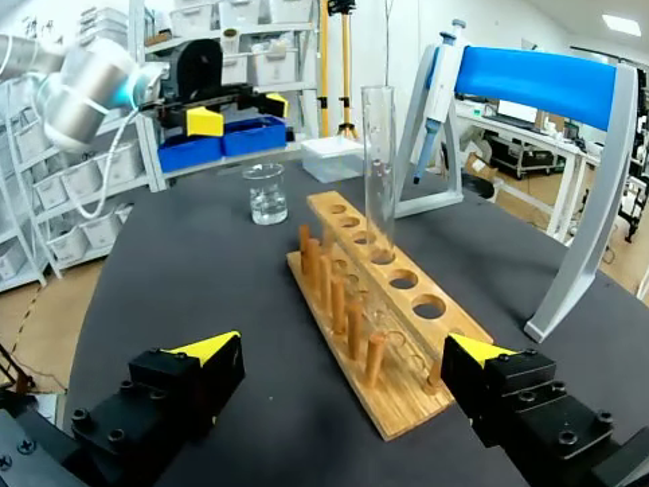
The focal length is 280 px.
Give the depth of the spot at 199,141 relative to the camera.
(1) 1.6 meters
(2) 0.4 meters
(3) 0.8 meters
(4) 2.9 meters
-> (1)
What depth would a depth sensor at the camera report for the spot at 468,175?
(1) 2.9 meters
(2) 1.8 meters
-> (2)
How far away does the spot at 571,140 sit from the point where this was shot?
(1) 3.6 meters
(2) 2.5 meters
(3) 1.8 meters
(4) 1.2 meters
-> (4)
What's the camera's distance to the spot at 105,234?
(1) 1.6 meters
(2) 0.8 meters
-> (1)
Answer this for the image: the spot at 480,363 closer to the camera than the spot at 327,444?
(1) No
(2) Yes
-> (2)
